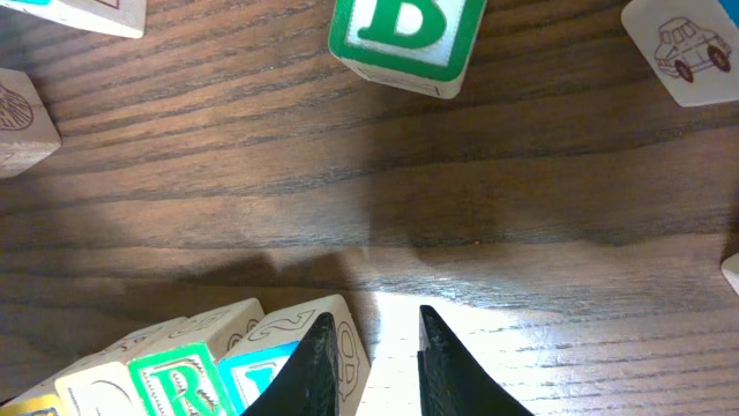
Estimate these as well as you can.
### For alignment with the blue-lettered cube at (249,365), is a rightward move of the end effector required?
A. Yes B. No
B.

